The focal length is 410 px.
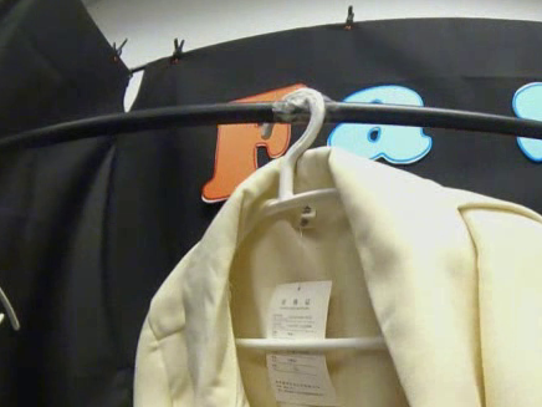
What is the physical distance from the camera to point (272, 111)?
311 millimetres

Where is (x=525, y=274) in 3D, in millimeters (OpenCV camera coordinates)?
(107, 33, 141)

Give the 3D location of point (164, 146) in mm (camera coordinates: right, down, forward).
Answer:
(-345, -202, 1202)

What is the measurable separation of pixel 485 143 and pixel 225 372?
80.7 cm

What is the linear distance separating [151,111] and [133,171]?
943 mm

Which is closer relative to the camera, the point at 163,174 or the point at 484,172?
the point at 484,172

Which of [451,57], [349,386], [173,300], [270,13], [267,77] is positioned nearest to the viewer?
[349,386]

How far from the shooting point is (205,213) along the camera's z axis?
3.446 ft

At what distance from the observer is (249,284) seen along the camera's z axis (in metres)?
0.29

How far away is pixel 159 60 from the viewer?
4.760 ft

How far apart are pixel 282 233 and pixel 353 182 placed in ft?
0.32

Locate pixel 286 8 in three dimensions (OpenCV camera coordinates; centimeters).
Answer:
(-4.8, -107.3, 176.9)

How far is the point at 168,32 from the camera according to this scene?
1.89m

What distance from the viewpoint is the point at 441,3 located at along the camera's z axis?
1684 millimetres

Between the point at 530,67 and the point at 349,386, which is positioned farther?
the point at 530,67

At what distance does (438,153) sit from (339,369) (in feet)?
2.40

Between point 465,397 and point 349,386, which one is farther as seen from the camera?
point 349,386

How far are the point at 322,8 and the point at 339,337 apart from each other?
1887 millimetres

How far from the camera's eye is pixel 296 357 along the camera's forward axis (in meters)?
0.25

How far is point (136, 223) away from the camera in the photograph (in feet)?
3.75

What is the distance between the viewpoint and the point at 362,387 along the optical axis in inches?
8.59

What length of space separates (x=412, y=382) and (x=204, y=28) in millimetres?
2072

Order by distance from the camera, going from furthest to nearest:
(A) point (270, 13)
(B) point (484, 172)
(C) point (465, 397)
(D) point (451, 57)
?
1. (A) point (270, 13)
2. (D) point (451, 57)
3. (B) point (484, 172)
4. (C) point (465, 397)
